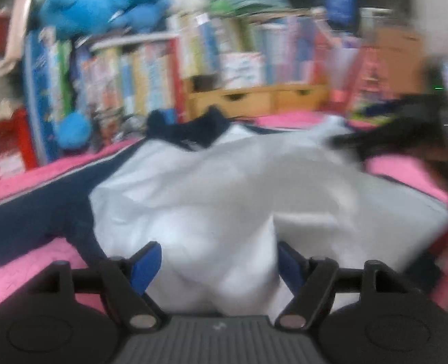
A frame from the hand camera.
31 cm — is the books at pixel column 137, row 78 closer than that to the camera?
No.
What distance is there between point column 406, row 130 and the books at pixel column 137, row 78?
Around 52.6 cm, point to point.
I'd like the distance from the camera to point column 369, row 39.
67.5 cm from the camera.
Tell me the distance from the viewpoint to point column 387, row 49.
61.6 cm, roughly.
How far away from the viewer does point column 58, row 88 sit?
Close to 40.4 cm.
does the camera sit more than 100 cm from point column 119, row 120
No.
